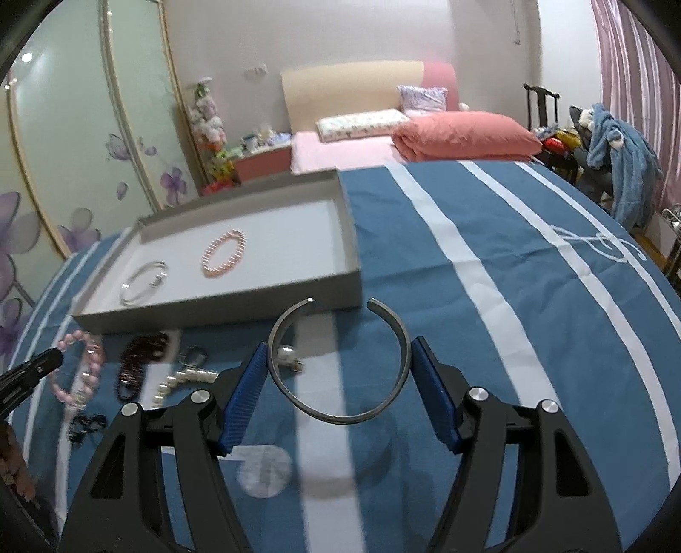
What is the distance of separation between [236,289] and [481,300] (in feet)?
0.662

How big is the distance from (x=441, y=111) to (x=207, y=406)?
233.4cm

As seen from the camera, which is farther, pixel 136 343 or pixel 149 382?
pixel 136 343

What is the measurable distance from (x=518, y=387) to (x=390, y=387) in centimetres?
8.1

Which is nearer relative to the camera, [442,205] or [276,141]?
[442,205]

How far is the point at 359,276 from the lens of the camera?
0.546ft

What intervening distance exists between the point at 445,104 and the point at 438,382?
2434mm

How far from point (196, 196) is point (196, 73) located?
1.112m

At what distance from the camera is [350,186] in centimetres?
34.3

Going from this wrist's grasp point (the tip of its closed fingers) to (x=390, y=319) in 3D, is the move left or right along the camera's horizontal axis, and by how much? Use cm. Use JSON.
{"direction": "right", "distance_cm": 2.4}

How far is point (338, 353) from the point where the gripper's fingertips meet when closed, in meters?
0.036

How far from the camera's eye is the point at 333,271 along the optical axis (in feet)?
0.719

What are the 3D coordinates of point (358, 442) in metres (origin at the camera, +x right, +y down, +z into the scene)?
(0.009, 0.088, 0.119)

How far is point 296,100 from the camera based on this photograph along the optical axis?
5.652 ft

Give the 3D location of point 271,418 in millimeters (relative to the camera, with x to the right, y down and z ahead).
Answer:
(-41, 84, 135)

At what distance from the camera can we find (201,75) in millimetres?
1459

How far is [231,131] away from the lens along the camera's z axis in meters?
1.853

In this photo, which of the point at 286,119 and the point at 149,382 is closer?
the point at 149,382

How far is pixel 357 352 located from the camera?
0.532ft

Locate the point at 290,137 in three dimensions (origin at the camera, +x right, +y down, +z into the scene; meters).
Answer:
(-0.391, -1.100, 1.851)

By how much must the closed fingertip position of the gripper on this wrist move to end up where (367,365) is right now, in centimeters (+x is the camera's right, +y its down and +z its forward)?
(1.6, 1.8, 2.5)

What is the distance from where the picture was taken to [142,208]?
121.7 centimetres

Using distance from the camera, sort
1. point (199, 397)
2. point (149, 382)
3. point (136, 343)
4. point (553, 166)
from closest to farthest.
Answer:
point (199, 397) < point (149, 382) < point (136, 343) < point (553, 166)

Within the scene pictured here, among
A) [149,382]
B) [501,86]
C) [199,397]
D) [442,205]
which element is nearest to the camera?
[199,397]

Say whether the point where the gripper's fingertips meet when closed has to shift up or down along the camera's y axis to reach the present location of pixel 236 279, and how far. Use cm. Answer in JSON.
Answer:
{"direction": "up", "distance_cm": 3.4}

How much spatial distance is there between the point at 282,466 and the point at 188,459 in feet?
0.286

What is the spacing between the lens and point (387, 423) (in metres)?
0.125
